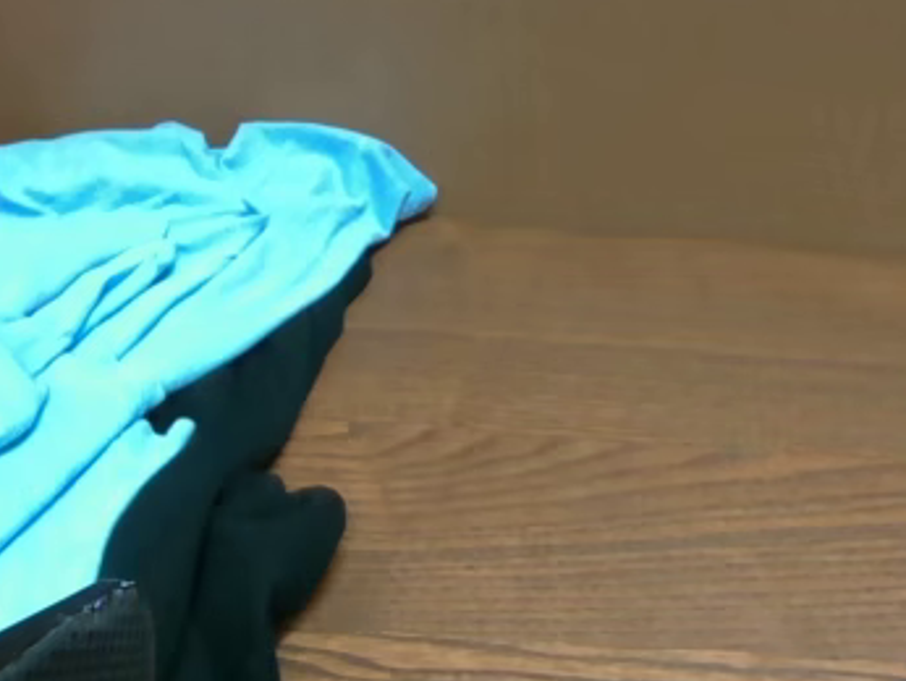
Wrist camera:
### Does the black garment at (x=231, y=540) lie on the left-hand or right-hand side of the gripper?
left

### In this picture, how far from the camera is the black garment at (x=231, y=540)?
28.5 centimetres

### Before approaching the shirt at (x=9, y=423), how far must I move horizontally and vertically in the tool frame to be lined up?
left by 20.0 centimetres and down by 9.3 centimetres

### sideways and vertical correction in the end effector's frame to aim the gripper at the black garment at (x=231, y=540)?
left by 11.0 centimetres and down by 11.7 centimetres

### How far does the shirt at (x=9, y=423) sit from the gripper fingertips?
29.1 centimetres

